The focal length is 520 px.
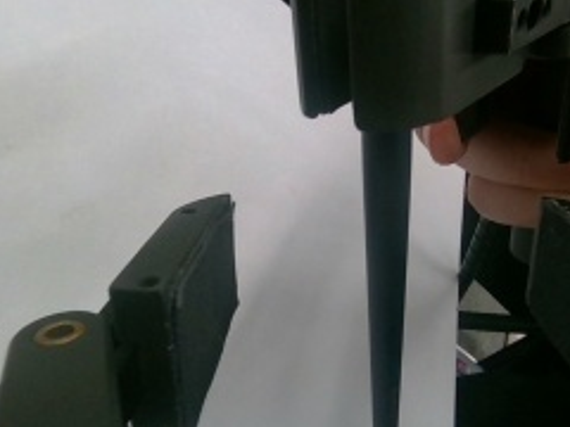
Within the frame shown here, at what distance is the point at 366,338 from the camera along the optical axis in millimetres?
262

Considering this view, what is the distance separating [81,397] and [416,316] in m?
0.255

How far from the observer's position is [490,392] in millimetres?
284

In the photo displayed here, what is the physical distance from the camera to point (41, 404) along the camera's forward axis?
58mm

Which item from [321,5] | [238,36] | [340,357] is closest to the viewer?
[321,5]

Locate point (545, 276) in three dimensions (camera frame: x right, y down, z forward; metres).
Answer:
(0.053, 0.013, 0.101)

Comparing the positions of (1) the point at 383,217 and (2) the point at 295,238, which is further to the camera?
(2) the point at 295,238

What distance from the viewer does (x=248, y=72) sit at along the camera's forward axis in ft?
1.122

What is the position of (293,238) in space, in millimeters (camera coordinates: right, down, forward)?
(5, 13, 271)

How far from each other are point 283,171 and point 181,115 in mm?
64

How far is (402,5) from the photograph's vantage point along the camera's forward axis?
0.067 m

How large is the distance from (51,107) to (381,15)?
0.643 feet

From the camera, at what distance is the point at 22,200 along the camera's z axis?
0.194 m

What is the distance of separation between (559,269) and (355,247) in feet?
0.668

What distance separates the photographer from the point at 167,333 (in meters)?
0.073

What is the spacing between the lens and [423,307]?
0.300m

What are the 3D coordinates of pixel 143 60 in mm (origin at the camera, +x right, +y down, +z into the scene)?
(-74, -82, 285)

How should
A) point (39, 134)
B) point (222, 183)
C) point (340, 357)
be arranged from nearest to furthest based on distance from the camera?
1. point (39, 134)
2. point (340, 357)
3. point (222, 183)

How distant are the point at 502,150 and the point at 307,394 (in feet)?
0.412

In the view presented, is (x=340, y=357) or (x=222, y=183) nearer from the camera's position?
(x=340, y=357)

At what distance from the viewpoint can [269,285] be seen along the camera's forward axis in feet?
0.791

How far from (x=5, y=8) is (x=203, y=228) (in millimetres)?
214

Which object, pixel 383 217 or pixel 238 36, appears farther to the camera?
pixel 238 36
